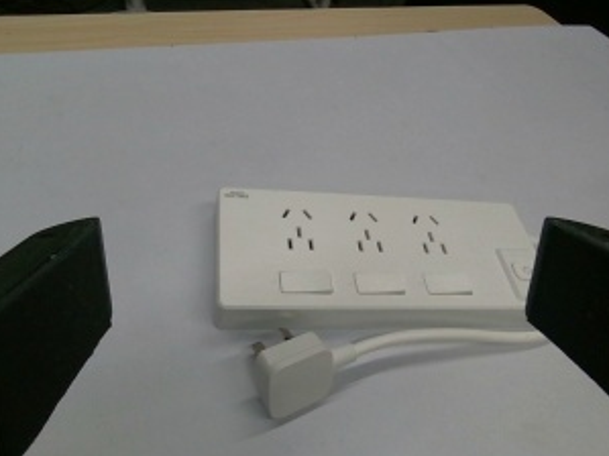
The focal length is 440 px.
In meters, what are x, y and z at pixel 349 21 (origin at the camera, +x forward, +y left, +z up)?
(0.539, -0.054, 0.251)

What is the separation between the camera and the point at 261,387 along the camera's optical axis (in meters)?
0.21

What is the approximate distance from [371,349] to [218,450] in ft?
0.30

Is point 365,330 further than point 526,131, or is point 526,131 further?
point 526,131

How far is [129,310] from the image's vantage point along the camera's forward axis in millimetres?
242

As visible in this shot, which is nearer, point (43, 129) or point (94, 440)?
point (94, 440)

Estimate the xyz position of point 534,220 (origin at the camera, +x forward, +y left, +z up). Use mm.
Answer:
(360, -184, 6)

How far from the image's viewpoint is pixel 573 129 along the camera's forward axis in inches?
18.02

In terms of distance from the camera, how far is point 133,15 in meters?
0.46

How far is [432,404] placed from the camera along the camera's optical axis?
9.73 inches

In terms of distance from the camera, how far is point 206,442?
0.21 metres

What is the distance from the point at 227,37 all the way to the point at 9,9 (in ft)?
4.64

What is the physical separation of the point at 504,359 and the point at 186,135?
10.58 inches

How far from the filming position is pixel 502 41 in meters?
0.55

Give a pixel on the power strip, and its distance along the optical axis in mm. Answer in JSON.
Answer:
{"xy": [367, 255], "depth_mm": 271}

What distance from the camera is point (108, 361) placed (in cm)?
22.3

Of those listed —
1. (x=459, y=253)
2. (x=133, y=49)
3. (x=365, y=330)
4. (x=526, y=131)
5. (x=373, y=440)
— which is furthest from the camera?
(x=526, y=131)

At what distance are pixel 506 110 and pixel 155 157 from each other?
0.35 metres
